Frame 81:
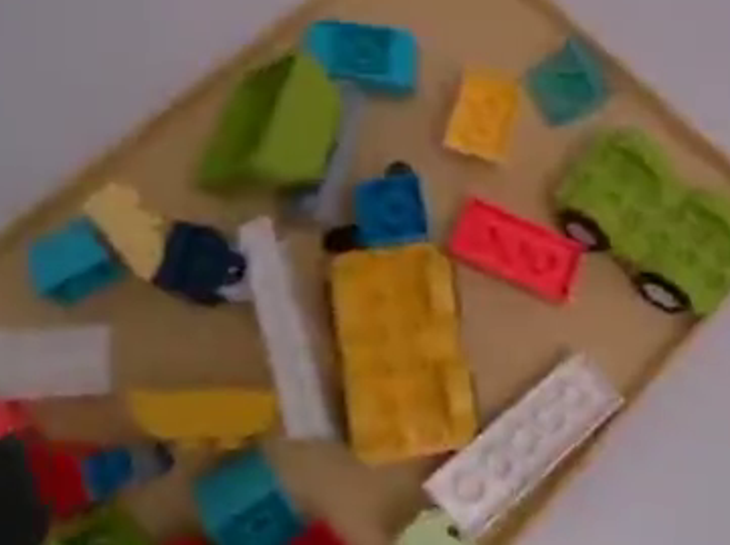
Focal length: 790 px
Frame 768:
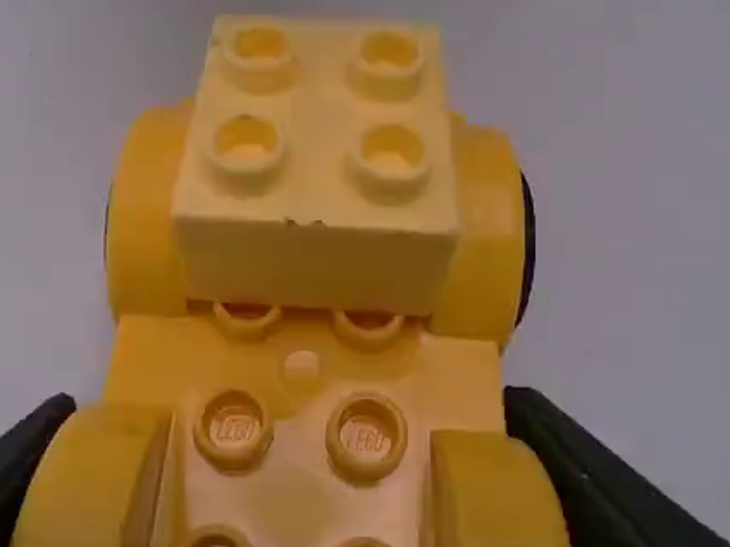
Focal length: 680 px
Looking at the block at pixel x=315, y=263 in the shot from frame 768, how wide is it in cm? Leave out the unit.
3.1
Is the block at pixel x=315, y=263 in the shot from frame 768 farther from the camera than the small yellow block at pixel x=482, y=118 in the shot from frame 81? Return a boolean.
False
